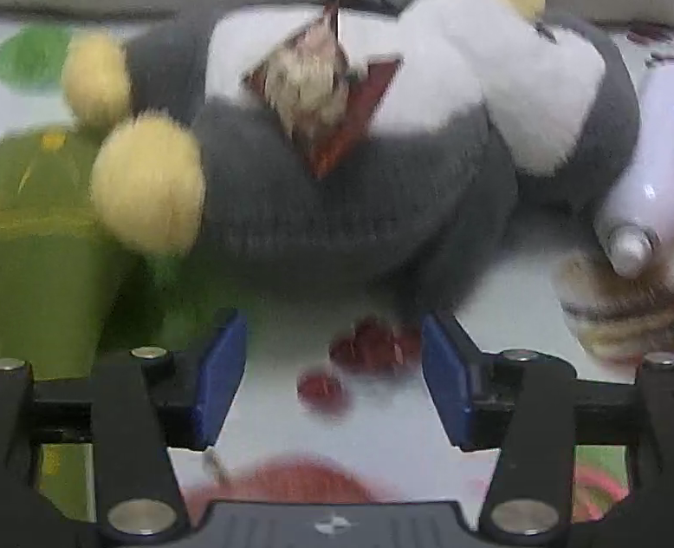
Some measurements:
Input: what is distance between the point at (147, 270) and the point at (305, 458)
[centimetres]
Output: 12
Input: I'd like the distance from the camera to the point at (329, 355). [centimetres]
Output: 30
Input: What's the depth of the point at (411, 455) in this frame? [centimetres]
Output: 27
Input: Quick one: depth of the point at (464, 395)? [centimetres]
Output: 11
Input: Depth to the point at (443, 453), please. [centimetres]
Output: 27
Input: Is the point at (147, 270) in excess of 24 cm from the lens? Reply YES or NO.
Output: YES.
